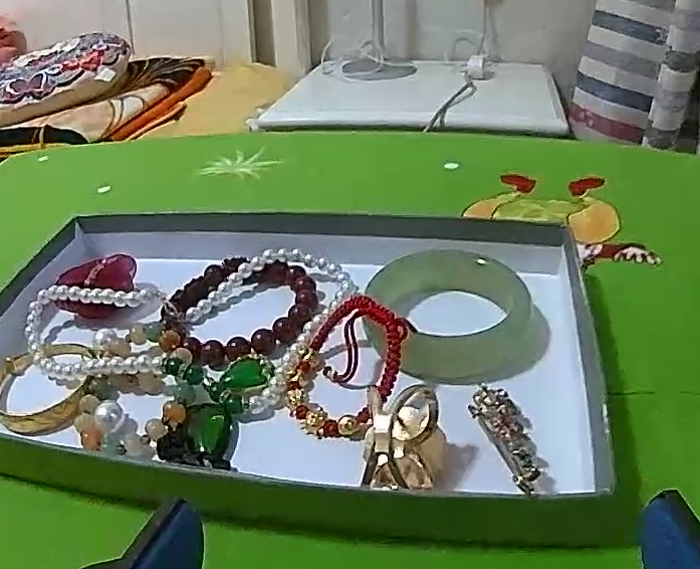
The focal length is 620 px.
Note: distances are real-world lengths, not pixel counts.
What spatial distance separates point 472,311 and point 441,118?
0.744 meters

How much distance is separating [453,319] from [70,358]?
0.630ft

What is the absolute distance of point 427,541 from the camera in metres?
0.196

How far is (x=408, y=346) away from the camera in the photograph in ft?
0.831

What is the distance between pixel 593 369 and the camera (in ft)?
0.728

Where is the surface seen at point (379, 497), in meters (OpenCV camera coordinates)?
(0.008, 0.065, 0.182)

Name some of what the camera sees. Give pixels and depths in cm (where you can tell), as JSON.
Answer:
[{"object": "gold bangle", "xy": [31, 405]}, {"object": "dark red bead bracelet", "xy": [252, 305]}, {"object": "pearl necklace", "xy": [71, 330]}, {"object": "jade bangle", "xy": [458, 312]}, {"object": "red cord bracelet", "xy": [358, 340]}, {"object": "shallow grey tray", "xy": [322, 508], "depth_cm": 19.1}]

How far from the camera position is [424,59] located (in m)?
1.302

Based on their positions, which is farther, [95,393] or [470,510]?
[95,393]

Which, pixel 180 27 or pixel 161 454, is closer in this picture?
pixel 161 454

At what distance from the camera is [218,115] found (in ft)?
3.679

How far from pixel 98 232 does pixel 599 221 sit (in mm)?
308

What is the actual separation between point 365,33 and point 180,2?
17.49 inches

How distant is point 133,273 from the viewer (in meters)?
0.311

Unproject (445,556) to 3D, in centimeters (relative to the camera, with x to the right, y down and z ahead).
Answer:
(3.0, 9.0, 19.0)

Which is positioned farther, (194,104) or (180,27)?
(180,27)

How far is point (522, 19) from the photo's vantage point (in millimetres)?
1223

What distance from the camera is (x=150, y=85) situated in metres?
1.165
